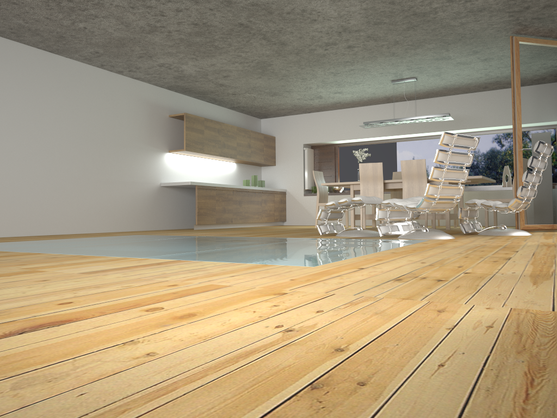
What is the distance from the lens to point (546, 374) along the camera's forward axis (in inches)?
28.8

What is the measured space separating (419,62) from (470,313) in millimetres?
6487

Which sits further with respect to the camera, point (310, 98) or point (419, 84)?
point (310, 98)

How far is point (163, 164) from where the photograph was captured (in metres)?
8.31

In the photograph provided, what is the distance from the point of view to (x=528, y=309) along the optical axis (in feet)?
4.00

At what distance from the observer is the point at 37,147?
247 inches

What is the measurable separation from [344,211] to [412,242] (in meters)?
1.70

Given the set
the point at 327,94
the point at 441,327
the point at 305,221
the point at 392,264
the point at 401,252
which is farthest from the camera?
the point at 305,221

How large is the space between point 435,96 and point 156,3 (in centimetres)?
593

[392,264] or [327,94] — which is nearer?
[392,264]

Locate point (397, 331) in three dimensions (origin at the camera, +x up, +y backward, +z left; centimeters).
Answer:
(-29, -100, -25)

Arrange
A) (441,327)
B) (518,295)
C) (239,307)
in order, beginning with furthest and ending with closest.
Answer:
1. (518,295)
2. (239,307)
3. (441,327)

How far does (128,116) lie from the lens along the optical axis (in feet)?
25.1

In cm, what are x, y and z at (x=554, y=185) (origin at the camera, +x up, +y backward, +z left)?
(11, -603, -344)

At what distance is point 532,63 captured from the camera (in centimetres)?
602

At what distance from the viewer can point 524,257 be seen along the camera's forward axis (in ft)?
8.55

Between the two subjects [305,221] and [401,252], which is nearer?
[401,252]

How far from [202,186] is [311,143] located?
3201 mm

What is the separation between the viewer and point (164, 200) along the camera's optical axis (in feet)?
27.3

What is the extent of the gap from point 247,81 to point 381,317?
7241 millimetres

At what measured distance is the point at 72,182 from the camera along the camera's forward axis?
6.73m

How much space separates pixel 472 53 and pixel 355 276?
19.1ft

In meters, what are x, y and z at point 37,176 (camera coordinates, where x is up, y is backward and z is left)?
(0.23, -6.27, 3.13)
